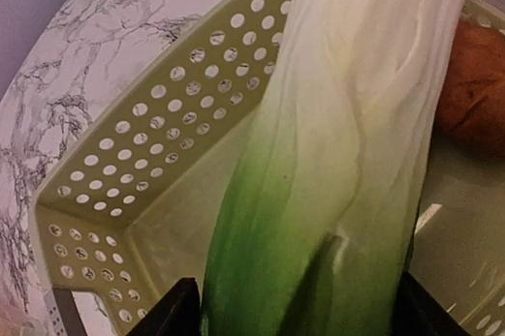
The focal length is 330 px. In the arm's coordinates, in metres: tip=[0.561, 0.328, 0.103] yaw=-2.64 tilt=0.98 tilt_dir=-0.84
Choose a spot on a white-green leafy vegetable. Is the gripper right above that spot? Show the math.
White-green leafy vegetable: pixel (318, 215)
Going straight down, the gripper lands at: (289, 294)
Offset right in the image ~ 0.016 m
Offset up in the image ~ 0.019 m
Image right, in the arm's axes = (cos(yaw), sin(yaw)) = (cos(-2.64), sin(-2.64)) = (-0.877, -0.481)
Image up, in the arm's axes = (-sin(yaw), cos(yaw)) = (0.481, -0.877)
Move = offset right * image right + offset up * image up = 0.016 * (-0.877, -0.481) + 0.019 * (0.481, -0.877) = (-0.005, -0.024) m
Target = tip + move = (0.561, 0.328) + (-0.005, -0.024) = (0.556, 0.304) m
Distance to move = sqrt((-0.005)**2 + (-0.024)**2) = 0.025 m
Lined up (within 0.02 m)? 0.025 >= 0.02, so no
